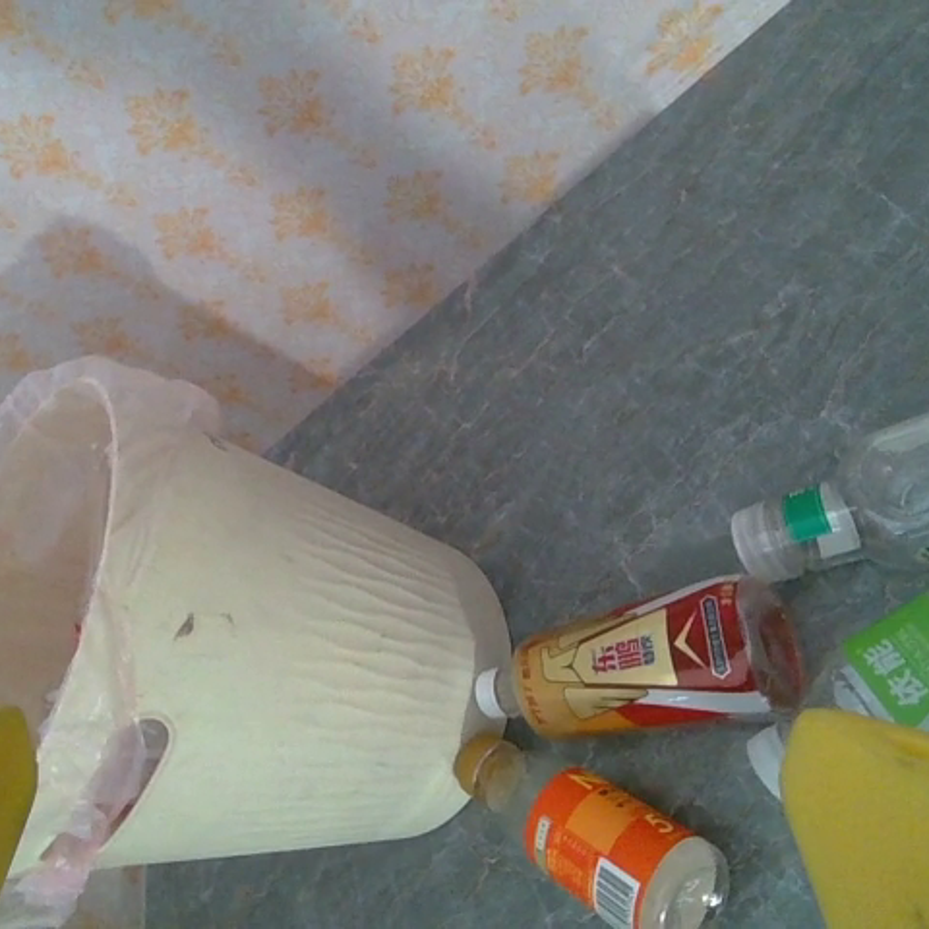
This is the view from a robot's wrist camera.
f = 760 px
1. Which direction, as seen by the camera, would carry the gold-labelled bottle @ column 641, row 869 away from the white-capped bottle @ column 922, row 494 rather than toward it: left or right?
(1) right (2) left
2
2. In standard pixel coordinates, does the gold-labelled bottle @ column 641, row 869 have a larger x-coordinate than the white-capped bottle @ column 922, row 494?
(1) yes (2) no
2
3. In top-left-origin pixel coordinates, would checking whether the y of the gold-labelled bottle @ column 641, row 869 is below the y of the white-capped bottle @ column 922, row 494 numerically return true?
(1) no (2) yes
1
